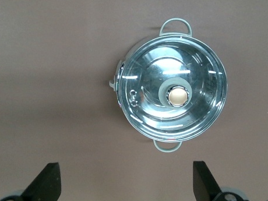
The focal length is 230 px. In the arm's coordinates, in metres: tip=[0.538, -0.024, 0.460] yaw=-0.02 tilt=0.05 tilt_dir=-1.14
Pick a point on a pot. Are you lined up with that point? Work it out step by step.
Pot: at (171, 91)
Spot straight below the gripper: (131, 83)
Offset right in the image ≈ 0.078 m
Offset up in the image ≈ -0.004 m
Image right, in the arm's axes = (cos(yaw), sin(yaw)) = (cos(-0.02), sin(-0.02)) = (1.000, -0.020)
Image up, in the arm's axes = (-sin(yaw), cos(yaw)) = (0.020, 1.000)
Move = offset right · image right + offset up · image up = 0.078 · (1.000, -0.020) + (-0.004) · (0.020, 1.000) = (0.078, -0.006) m
New position = tip + move = (0.538, -0.024) + (0.078, -0.006) = (0.616, -0.030) m
Distance to move = √(0.078² + (-0.006)²) = 0.078 m
Lined up (within 0.02 m)? 0.078 ≥ 0.02, so no
